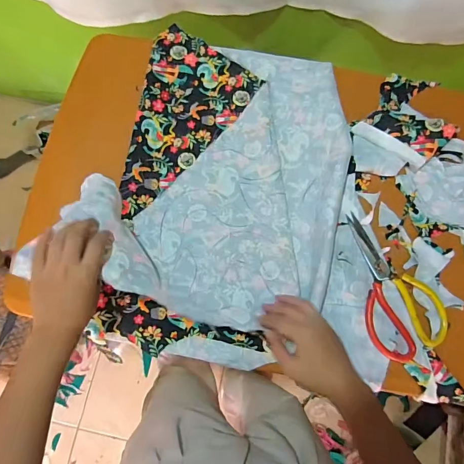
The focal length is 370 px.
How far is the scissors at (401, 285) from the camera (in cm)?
52.3
